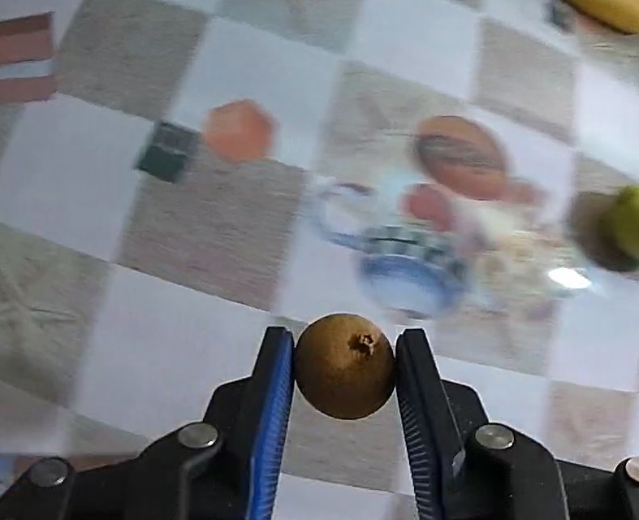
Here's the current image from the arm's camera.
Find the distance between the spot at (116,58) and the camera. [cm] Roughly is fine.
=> 20 centimeters from the camera.
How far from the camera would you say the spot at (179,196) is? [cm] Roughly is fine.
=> 20 centimeters.
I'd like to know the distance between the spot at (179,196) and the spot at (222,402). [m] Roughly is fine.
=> Approximately 0.12 meters.
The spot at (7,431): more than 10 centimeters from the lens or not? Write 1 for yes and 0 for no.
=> 1
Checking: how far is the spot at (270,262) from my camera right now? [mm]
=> I'd estimate 202 millimeters.
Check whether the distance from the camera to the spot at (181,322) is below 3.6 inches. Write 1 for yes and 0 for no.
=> 0
